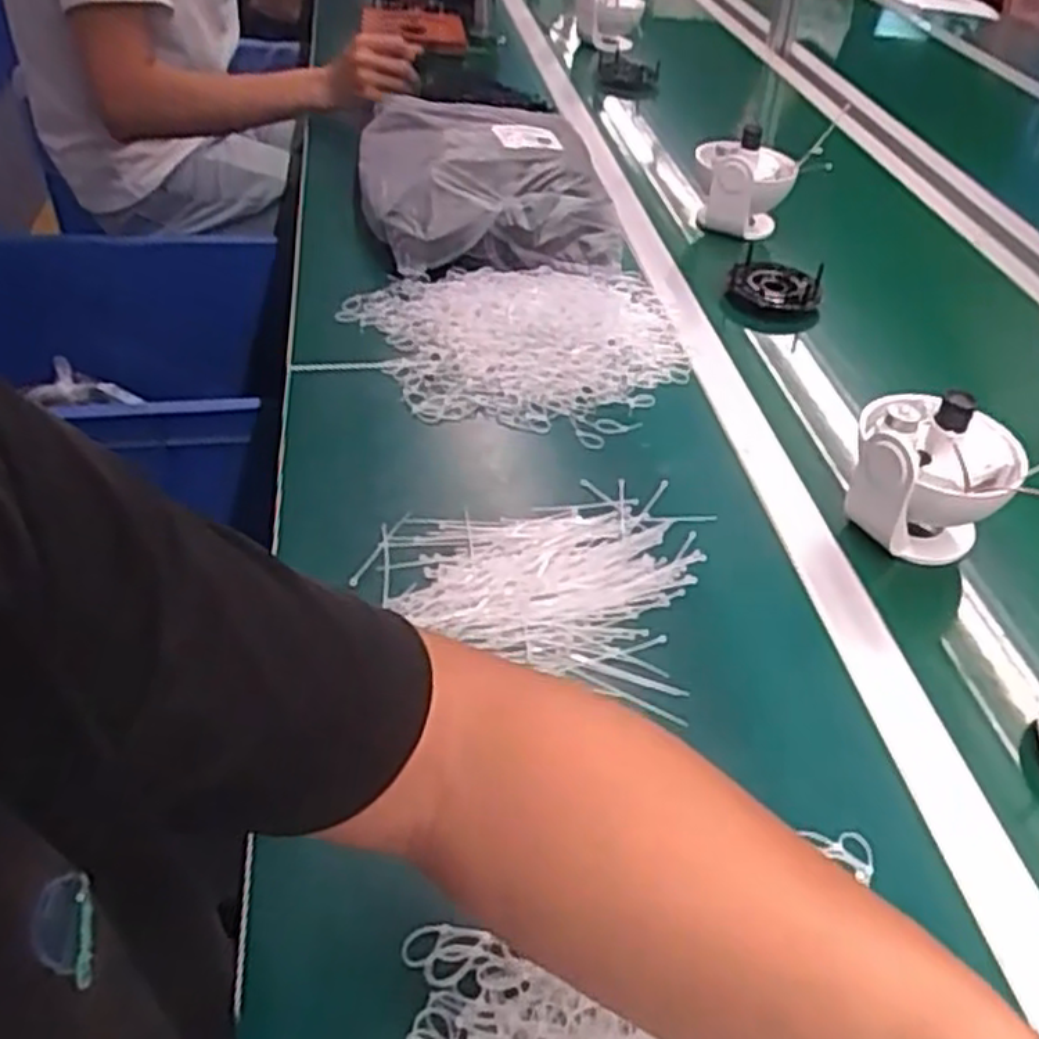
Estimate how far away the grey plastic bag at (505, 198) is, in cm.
101.5
